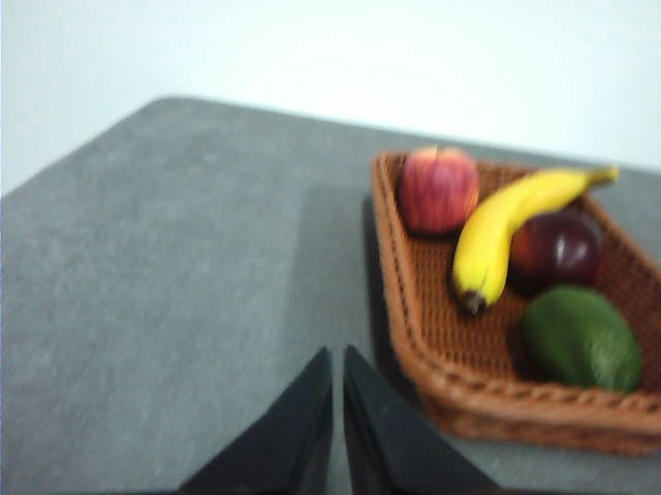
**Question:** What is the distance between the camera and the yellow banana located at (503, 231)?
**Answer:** Depth: 36.1 centimeters.

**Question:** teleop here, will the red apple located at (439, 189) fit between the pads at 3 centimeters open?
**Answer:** no

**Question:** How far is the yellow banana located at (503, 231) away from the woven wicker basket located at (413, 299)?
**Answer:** 14.0 centimeters

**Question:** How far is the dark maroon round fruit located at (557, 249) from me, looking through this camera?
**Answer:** 33.2 centimeters.

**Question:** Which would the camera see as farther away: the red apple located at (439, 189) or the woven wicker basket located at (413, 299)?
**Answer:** That's the red apple.

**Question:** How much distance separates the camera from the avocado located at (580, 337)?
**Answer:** About 25.3 centimeters.

